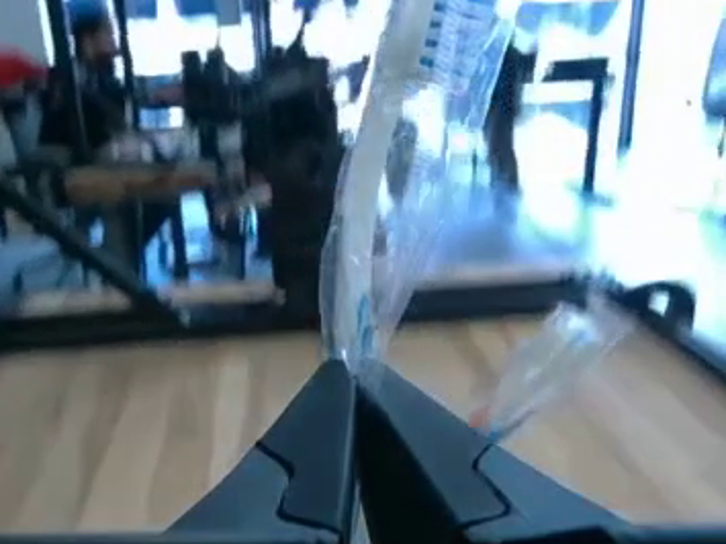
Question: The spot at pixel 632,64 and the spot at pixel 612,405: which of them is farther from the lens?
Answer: The spot at pixel 632,64 is more distant.

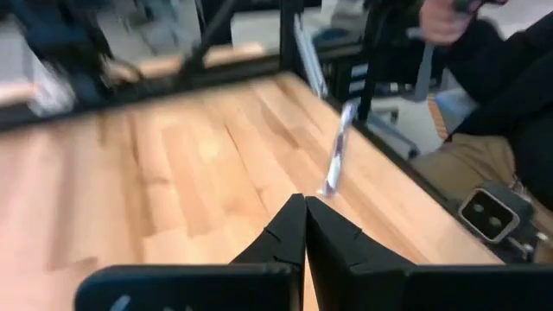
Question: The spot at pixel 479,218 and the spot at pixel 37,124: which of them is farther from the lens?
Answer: The spot at pixel 37,124 is more distant.

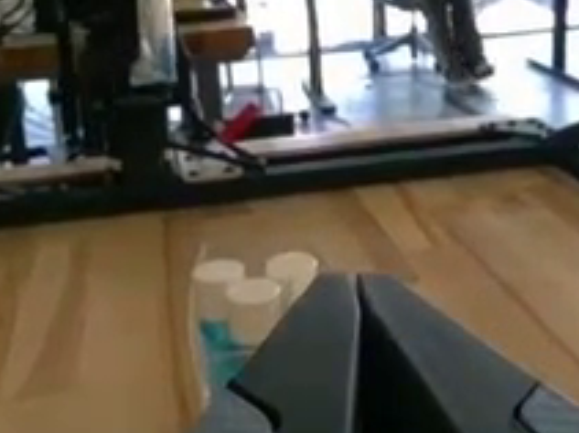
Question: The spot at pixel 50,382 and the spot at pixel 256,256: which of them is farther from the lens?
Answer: The spot at pixel 256,256 is more distant.

